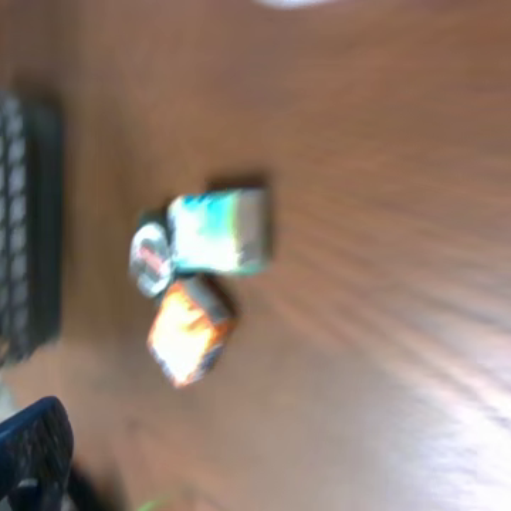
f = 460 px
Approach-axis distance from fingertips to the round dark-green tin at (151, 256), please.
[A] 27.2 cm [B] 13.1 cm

A

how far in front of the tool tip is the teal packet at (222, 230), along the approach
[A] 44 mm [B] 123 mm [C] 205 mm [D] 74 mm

C

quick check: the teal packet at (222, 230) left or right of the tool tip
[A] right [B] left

B

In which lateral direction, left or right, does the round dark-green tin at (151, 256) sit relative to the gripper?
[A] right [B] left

B

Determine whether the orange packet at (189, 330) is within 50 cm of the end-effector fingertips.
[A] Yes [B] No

A

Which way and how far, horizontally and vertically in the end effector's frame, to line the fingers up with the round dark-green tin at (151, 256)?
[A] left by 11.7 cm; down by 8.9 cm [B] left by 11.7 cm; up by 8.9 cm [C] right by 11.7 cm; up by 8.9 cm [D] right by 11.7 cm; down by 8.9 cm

A

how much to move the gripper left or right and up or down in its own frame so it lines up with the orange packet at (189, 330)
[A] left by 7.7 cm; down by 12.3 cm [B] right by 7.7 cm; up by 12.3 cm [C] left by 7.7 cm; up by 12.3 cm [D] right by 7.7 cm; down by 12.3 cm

A

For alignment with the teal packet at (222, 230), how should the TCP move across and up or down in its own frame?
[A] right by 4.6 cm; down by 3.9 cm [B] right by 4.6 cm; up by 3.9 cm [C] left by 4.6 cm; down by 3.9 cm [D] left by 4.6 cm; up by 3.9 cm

C

